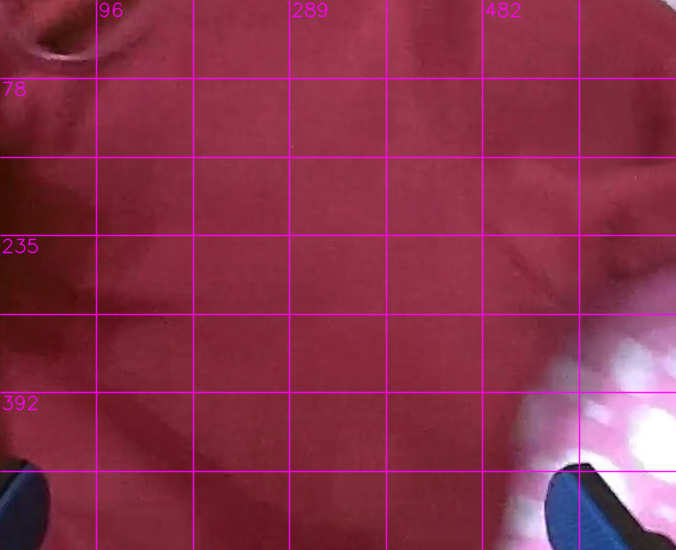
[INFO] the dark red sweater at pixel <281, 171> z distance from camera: 18.7 cm
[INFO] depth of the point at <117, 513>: 14.8 cm
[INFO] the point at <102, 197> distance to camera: 20.4 cm
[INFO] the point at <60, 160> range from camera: 21.5 cm
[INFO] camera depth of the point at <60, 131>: 21.8 cm
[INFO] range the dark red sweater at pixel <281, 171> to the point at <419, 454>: 9.6 cm
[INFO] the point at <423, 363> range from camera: 14.9 cm
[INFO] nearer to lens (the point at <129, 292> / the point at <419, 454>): the point at <419, 454>
